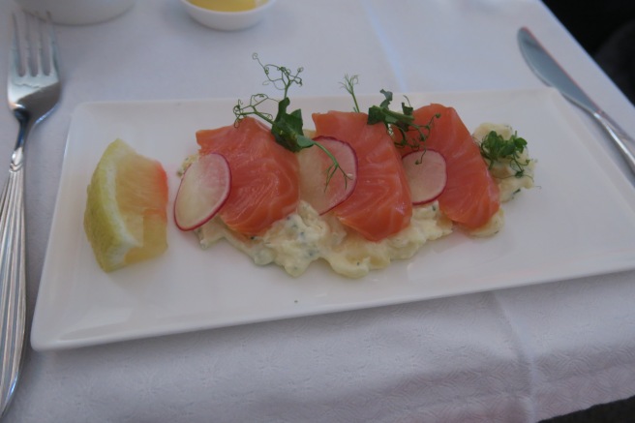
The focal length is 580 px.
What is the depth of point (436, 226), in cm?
24.2
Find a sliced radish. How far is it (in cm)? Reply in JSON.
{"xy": [202, 191], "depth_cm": 23.0}
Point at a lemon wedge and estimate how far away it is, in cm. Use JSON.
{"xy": [126, 208], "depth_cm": 21.5}
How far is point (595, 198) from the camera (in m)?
0.270
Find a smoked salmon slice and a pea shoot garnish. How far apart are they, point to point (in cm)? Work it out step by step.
Smoked salmon slice: at (373, 176), depth: about 23.4 cm
Pea shoot garnish: at (284, 118), depth: about 23.5 cm
Offset in the image plane: about 4.3 cm
Depth offset = 23.5 - 23.4 = 0.1 cm
Total distance = sqrt(offset in the image plane^2 + depth offset^2) = sqrt(4.3^2 + 0.1^2) = 4.3 cm
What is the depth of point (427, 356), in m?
0.217
